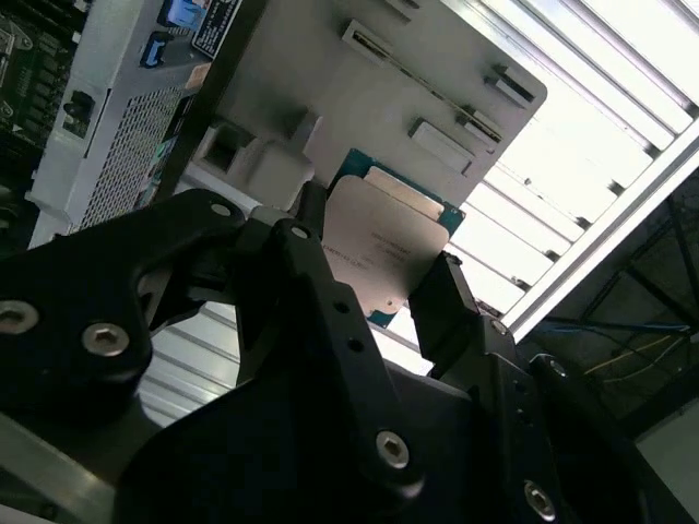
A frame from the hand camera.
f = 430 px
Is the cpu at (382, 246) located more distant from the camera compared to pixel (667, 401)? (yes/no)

no

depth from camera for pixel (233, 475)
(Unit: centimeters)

6 cm from the camera.

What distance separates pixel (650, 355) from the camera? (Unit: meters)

The camera is 1.48 m from pixel (650, 355).

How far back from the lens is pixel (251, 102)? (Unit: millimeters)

Maybe 339 mm.

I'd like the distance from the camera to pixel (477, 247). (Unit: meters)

I'd say 0.41 m.

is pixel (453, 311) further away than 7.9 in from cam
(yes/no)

no

